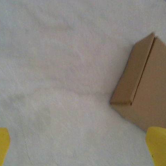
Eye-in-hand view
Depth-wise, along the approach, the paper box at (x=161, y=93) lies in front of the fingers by 0.149 meters.
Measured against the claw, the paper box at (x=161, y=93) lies right.
